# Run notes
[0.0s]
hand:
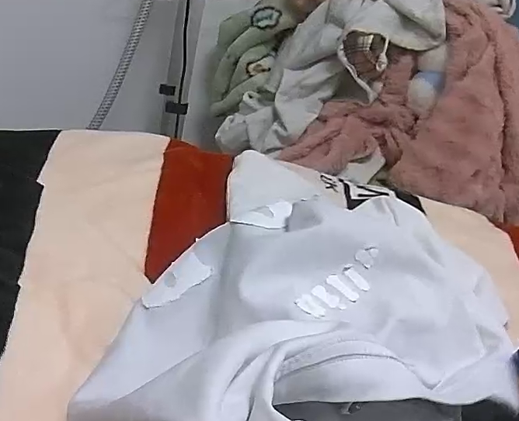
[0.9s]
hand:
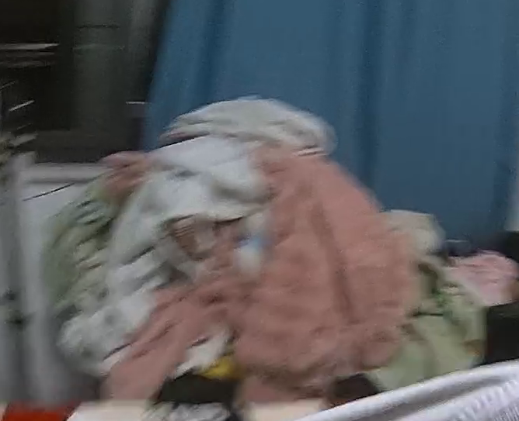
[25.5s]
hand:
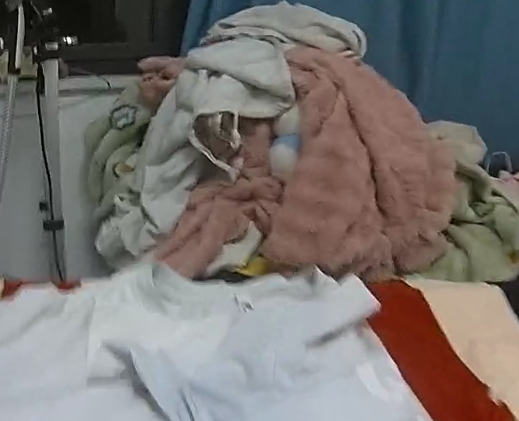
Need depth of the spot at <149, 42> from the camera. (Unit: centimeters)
176 centimeters.
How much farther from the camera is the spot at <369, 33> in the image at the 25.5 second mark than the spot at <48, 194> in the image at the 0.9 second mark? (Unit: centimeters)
25 centimeters.
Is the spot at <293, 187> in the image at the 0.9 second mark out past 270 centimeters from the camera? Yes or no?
No.
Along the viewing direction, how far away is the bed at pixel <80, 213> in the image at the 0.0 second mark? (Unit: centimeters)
46 centimeters.
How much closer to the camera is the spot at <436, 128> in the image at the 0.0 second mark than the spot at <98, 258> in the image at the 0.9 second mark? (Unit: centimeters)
20 centimeters.
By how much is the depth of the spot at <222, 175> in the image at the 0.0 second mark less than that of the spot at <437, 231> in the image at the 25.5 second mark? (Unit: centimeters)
72 centimeters.
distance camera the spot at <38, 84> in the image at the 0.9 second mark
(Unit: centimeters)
169 centimeters.
